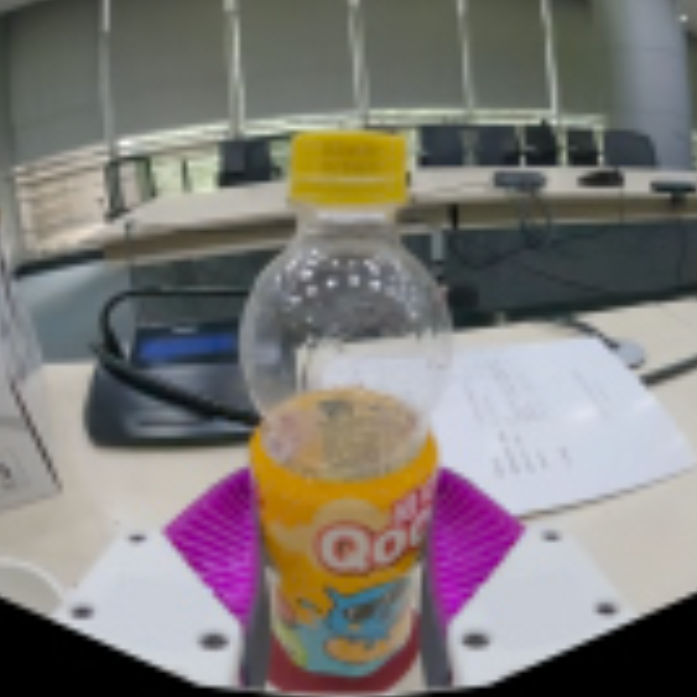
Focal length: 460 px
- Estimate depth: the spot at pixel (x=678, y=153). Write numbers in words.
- three hundred twelve centimetres
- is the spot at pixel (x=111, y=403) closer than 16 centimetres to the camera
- no
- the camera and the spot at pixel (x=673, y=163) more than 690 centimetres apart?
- no
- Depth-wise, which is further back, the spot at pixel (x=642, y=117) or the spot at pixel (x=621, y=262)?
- the spot at pixel (x=642, y=117)
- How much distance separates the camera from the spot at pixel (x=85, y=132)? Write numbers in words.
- three hundred eighty centimetres
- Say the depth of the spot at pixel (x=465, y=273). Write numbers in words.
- one hundred sixty-eight centimetres
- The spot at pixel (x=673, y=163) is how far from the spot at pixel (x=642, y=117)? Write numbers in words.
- fifty-four centimetres
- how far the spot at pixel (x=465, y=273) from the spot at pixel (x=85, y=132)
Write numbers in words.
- four hundred thirty-one centimetres
